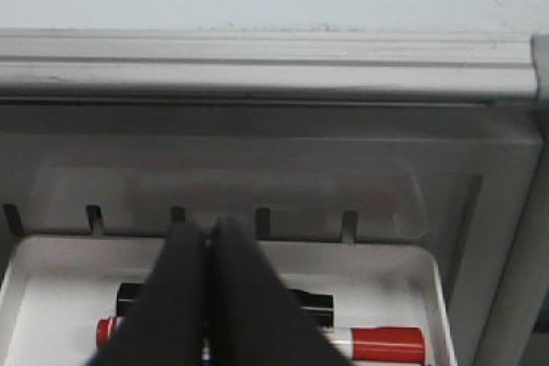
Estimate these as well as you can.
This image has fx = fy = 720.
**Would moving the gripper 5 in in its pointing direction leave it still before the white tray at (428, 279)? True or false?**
True

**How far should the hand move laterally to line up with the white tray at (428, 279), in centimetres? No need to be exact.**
Right by 10 cm

